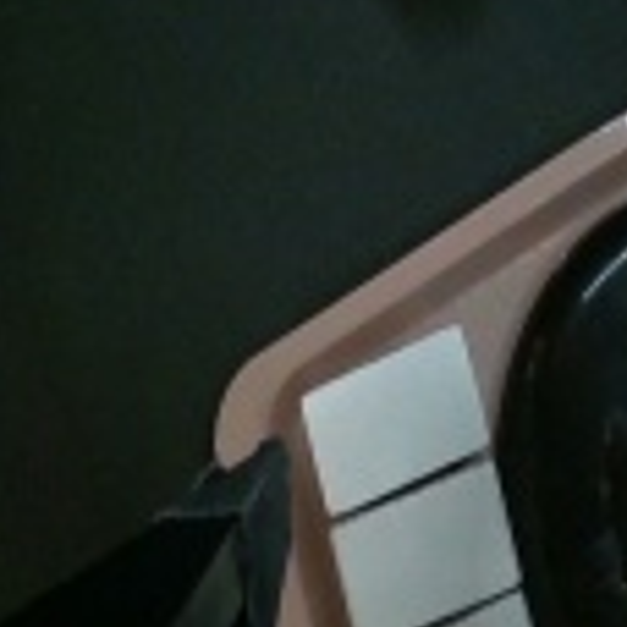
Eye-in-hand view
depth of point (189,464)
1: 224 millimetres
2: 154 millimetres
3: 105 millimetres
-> 1
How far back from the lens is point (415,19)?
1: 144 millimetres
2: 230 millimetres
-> 2
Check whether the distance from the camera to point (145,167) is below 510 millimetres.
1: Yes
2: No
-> 1
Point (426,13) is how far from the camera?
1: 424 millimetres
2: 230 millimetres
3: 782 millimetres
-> 2
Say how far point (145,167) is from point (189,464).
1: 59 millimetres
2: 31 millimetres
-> 1
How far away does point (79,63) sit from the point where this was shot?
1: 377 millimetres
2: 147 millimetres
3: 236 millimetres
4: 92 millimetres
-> 3
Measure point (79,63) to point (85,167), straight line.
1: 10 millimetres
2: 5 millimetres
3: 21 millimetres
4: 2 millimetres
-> 3
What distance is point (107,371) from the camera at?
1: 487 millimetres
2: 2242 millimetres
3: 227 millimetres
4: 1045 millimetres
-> 3
